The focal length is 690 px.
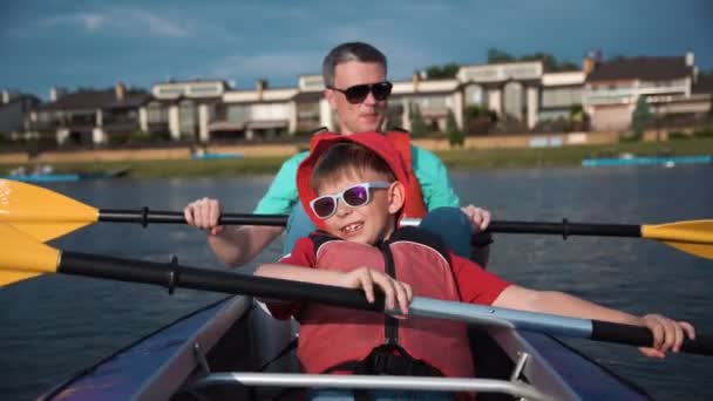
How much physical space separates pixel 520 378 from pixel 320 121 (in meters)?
58.0

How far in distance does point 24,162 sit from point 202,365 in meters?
53.3

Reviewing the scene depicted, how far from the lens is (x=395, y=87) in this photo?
6075 centimetres

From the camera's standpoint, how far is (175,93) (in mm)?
66688

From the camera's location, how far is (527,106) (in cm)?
5759

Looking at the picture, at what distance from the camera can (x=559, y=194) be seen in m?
18.9

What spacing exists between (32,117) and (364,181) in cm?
7112

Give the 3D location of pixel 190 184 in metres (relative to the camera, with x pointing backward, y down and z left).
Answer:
(-31.91, -0.73, 7.64)

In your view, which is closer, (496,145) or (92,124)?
(496,145)

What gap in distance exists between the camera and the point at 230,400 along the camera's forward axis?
105 inches

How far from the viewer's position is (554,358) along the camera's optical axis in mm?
2449

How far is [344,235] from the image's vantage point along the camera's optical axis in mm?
2385

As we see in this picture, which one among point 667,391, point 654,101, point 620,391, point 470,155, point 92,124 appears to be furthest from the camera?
point 92,124

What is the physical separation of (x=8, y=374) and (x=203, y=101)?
60903 millimetres

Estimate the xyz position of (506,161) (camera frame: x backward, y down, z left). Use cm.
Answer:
(-3631, -206, -783)

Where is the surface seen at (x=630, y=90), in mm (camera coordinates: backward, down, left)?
(-56656, -8962, -22381)

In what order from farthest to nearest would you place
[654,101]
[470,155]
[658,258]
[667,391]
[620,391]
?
[654,101], [470,155], [658,258], [667,391], [620,391]

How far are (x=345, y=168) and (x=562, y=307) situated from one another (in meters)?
0.87

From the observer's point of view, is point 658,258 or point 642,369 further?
point 658,258

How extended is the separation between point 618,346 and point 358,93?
10.0 feet

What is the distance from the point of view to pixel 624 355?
4.93 metres

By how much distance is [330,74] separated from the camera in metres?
3.59

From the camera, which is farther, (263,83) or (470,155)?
(263,83)
